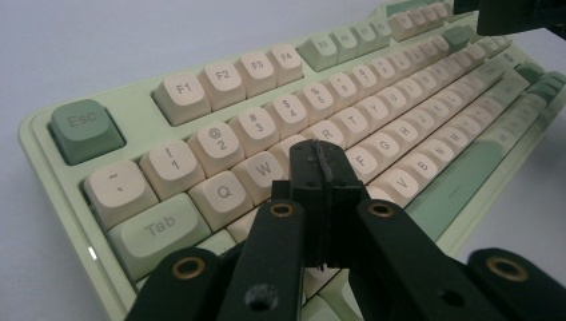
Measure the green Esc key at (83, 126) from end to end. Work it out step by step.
Real size ≈ 1.9 cm
Edges: (74, 102), (95, 155)
Size in pixels = √((95 - 74)² + (155 - 102)²) = 57 px
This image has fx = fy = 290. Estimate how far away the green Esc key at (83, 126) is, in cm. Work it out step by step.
Distance = focal length · real size / size in pixels = 290 · 1.9 / 57 = 9.7 cm
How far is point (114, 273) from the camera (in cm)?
8.6
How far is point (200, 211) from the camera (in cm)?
10.0
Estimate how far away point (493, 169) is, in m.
0.160
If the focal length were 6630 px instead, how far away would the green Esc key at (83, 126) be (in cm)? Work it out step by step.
Distance = focal length · real size / size in pixels = 6630 · 1.9 / 57 = 221.0 cm
